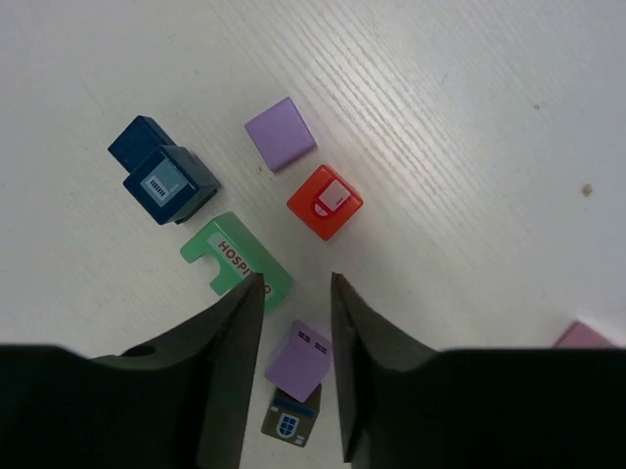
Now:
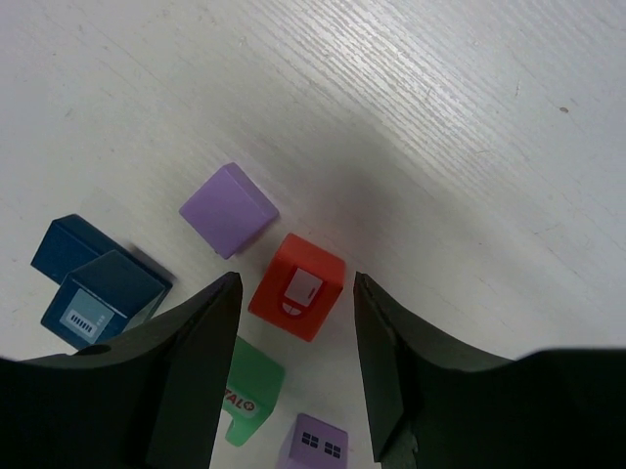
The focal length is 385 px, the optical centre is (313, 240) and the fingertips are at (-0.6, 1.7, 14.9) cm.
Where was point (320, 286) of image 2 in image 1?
[347, 197]
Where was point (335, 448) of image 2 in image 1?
[323, 348]
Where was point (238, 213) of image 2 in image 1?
[289, 135]
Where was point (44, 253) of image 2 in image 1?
[122, 141]
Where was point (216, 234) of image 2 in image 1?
[269, 148]
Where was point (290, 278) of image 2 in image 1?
[326, 186]
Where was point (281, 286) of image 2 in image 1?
[317, 191]
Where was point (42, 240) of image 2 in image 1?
[123, 131]
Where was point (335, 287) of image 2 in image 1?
[356, 203]
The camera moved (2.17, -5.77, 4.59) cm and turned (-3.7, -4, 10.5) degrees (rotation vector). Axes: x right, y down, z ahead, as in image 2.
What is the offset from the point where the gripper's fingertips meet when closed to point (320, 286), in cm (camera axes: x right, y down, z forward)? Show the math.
Match in image 1: (347, 197)
Lens distortion: small
Corrected for the turn = (347, 197) rotated by (3.7, 4, -10.5) degrees = (364, 163)
Parallax in y = 163 - 286 = -123 px
Pixels from centre = 163 - 240 = -77 px
Depth = (focal length × move down - pixels from centre × move ahead) / parallax = (385 × (-5.77) - (-77) × 4.59) / (-123) = (-2221.45 - (-353.43)) / (-123) = -1868.02 / (-123) = 15.2 cm
Right of the camera = (x - centre x) × depth / focal length = (320 - 313) × 15.2 / 385 = 0.3 cm
Down from the camera = (y - centre y) × depth / focal length = (286 - 240) × 15.2 / 385 = 1.8 cm
Offset = (right, down, depth) - fingertips = (0.3, 1.8, 15.2) - (-0.6, 1.7, 14.9) = (0.9, 0.1, 0.3) cm
Between the fingers? yes
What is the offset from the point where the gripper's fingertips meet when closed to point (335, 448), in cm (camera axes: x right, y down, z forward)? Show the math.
Match in image 1: (323, 348)
Lens distortion: small
Corrected for the turn = (323, 348) rotated by (3.7, 4, -10.5) degrees = (367, 316)
Parallax in y = 316 - 448 = -132 px
Pixels from centre = 316 - 240 = 76 px
Depth = (focal length × move down - pixels from centre × move ahead) / parallax = (385 × (-5.77) - 76 × 4.59) / (-132) = (-2221.45 - 348.84) / (-132) = -2570.29 / (-132) = 19.5 cm
Right of the camera ≈ 1.2 cm
Down from the camera ≈ 10.7 cm
Offset = (right, down, depth) - fingertips = (1.2, 10.7, 19.5) - (-0.6, 1.7, 14.9) = (1.8, 9.0, 4.6) cm
Between the fingers? no
